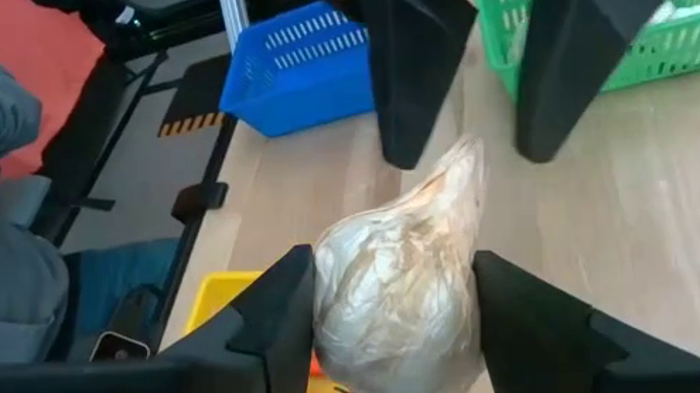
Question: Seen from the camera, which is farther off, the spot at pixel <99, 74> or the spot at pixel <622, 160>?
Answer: The spot at pixel <99, 74>

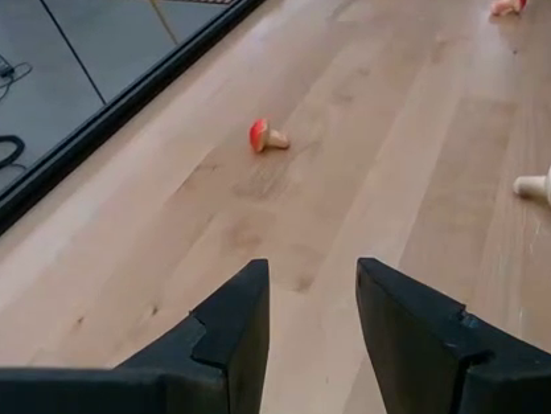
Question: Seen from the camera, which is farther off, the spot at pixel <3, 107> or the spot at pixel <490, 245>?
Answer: The spot at pixel <3, 107>

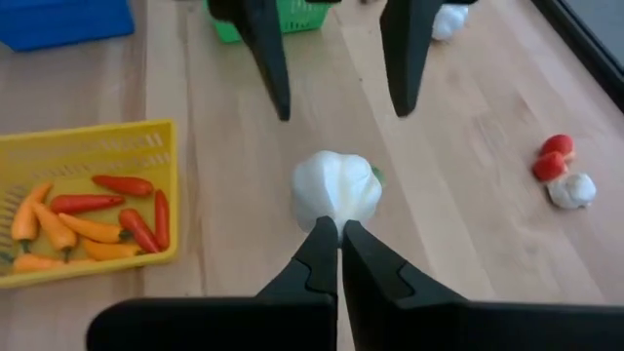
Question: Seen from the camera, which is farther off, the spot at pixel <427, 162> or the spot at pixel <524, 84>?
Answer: The spot at pixel <524, 84>

